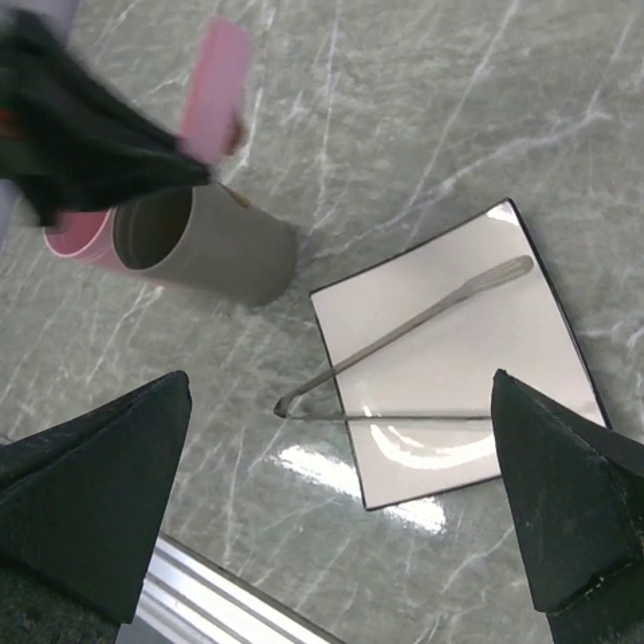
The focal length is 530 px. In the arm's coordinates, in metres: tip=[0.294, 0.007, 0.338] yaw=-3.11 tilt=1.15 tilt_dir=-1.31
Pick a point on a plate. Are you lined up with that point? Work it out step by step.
Plate: at (511, 328)
Going straight down, the gripper lands at: (535, 420)
Gap right in the picture ≈ -0.012 m
Gap up in the picture ≈ 0.075 m
Picture right, in the arm's axes = (cos(yaw), sin(yaw)) = (cos(-3.11), sin(-3.11)) = (-1.000, -0.032)
Picture up, in the arm's axes = (-sin(yaw), cos(yaw)) = (0.032, -1.000)
Move = gap right * picture right + gap up * picture up = -0.012 * (-1.000, -0.032) + 0.075 * (0.032, -1.000) = (0.014, -0.075) m
New position = tip + move = (0.294, 0.007) + (0.014, -0.075) = (0.308, -0.068) m
Distance to move = sqrt(0.014^2 + (-0.075)^2) = 0.076 m
Lined up (within 0.02 m)? 0.076 >= 0.02, so no
